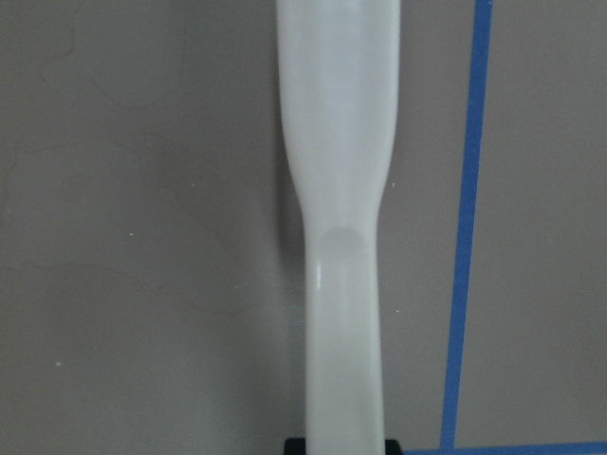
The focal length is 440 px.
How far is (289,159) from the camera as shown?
184mm

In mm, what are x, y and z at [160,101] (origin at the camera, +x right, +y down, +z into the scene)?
(-81, -70, 248)

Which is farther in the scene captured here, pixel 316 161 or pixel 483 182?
pixel 483 182

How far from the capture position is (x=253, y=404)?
291 mm

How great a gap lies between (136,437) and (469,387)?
0.227 m

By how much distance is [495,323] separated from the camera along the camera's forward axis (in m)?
0.289

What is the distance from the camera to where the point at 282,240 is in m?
0.269

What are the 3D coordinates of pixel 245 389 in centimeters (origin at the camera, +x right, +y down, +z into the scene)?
(-3.9, 10.7, 28.8)

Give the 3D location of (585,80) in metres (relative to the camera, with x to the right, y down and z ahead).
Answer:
(0.166, -0.086, 0.258)

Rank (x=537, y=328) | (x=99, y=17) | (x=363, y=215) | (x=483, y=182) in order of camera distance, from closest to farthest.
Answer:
1. (x=363, y=215)
2. (x=99, y=17)
3. (x=483, y=182)
4. (x=537, y=328)

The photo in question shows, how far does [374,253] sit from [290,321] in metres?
0.120

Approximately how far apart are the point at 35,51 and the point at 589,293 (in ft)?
1.201

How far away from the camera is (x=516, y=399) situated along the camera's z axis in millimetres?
302

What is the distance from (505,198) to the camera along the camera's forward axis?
0.889 feet

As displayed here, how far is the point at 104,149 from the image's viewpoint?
252 mm

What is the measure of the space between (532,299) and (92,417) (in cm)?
29.8

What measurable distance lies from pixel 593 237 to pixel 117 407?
1.072ft

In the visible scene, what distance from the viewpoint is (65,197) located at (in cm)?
25.6

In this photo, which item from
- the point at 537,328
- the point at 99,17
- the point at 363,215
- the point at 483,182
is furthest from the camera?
the point at 537,328

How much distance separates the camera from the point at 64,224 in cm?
26.0

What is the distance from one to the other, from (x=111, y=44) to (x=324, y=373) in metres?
0.206

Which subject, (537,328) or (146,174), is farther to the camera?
(537,328)
